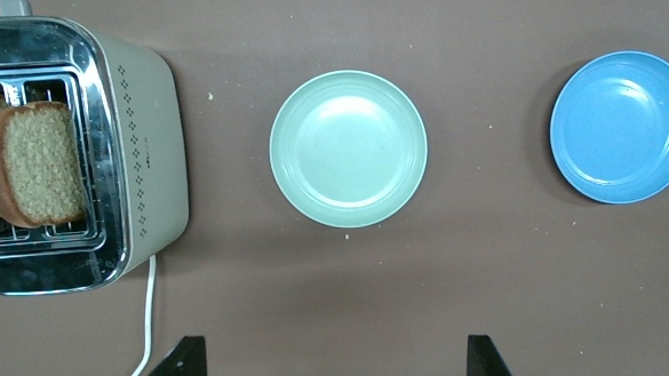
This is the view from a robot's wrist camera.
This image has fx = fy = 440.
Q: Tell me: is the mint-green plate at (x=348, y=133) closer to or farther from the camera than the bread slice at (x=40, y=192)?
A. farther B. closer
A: A.
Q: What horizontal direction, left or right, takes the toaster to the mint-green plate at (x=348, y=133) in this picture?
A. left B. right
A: B.
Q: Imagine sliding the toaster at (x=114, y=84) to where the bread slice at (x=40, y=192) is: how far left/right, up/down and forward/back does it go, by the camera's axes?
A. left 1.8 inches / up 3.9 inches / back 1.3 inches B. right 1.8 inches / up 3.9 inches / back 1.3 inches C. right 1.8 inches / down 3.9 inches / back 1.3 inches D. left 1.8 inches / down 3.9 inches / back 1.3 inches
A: D.
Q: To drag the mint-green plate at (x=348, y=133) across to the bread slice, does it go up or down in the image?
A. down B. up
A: A.
